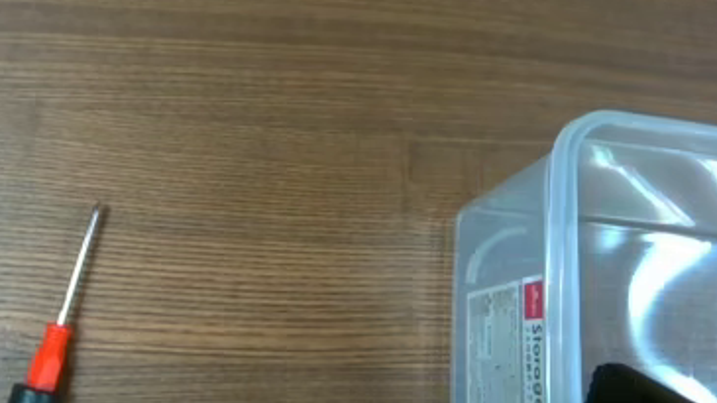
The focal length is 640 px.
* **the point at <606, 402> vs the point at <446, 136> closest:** point at <606, 402>
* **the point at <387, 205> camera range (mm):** 293
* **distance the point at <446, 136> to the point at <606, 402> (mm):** 223
